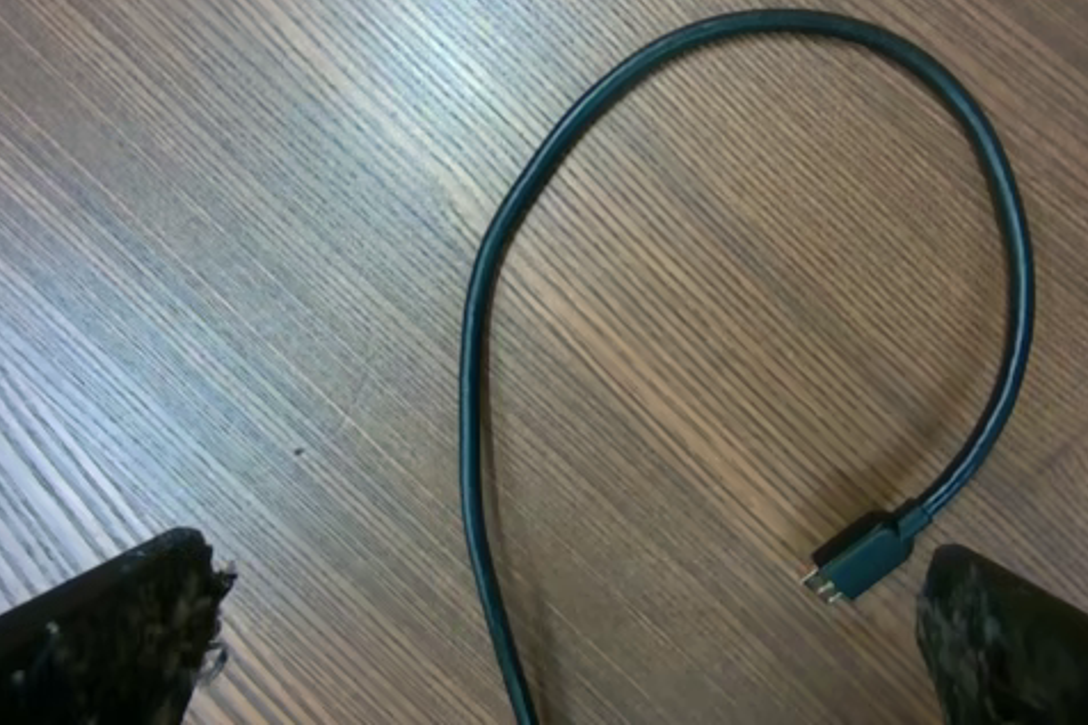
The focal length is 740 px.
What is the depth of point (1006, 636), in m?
0.078
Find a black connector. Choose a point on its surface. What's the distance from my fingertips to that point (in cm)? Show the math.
Where the fingertips would meet: pixel (569, 577), depth: about 9.5 cm
Black connector: pixel (867, 550), depth: about 18.5 cm
Forward = object depth - fingertip depth = 18.5 - 9.5 = 9.0 cm
Right of the fingertips: about 7.4 cm
Down from the fingertips: about 2.5 cm
Straight-line distance = sqrt(forward^2 + right^2 + down^2) = sqrt(9.0^2 + 7.4^2 + 2.5^2) = 11.9 cm
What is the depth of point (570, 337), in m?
0.198
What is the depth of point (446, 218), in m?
0.202
